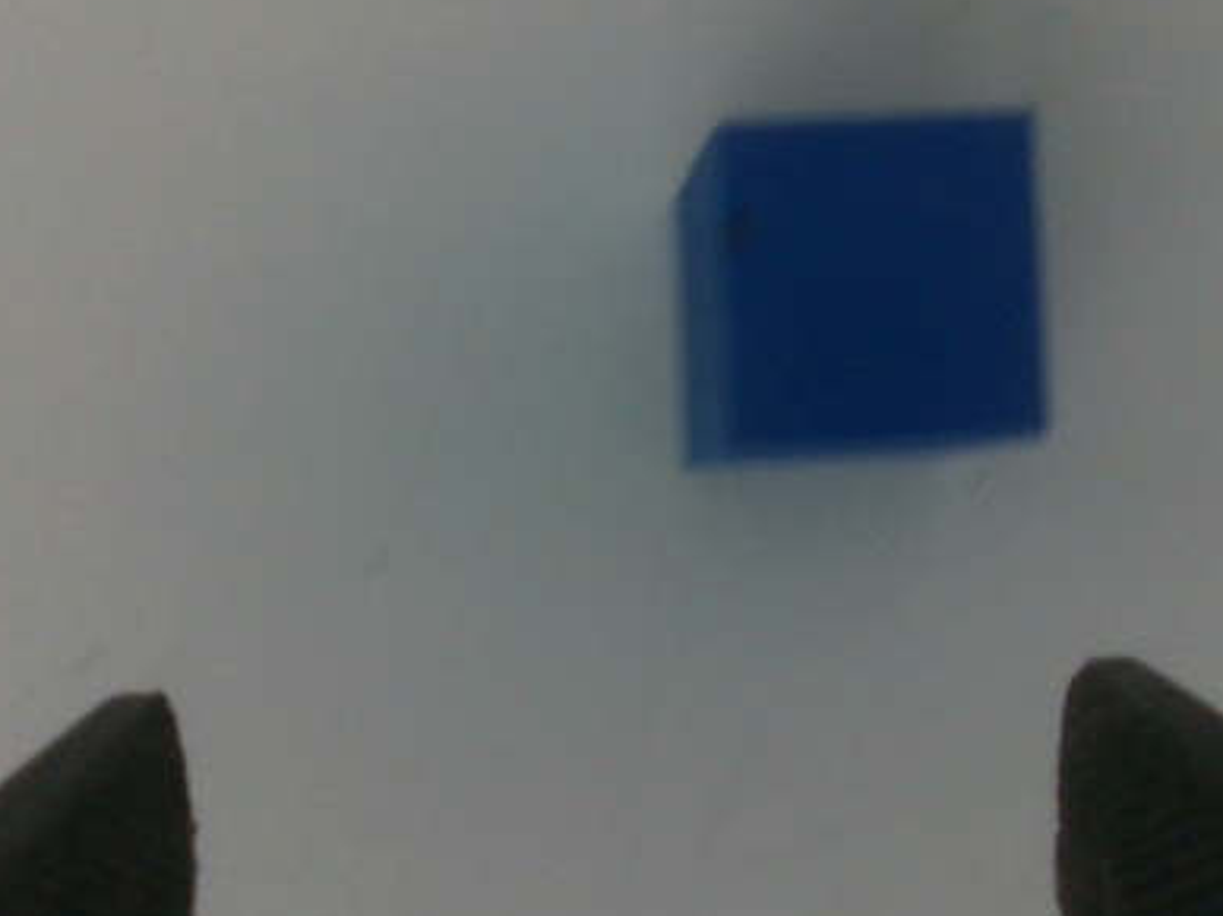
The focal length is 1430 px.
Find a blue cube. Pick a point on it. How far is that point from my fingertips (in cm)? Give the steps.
Where the fingertips would meet: at (651, 767), depth ≈ 11.9 cm
Blue cube: at (864, 289), depth ≈ 22.1 cm
Ahead = object depth − fingertip depth = 22.1 − 11.9 = 10.2 cm
Right of the fingertips ≈ 3.6 cm
Down from the fingertips ≈ -5.0 cm
Total distance = √(ahead² + right² + down²) = √(10.2² + 3.6² + (-5.0)²) = 11.9 cm
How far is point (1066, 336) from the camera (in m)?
0.278
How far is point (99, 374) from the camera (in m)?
0.265
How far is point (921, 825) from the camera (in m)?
0.267
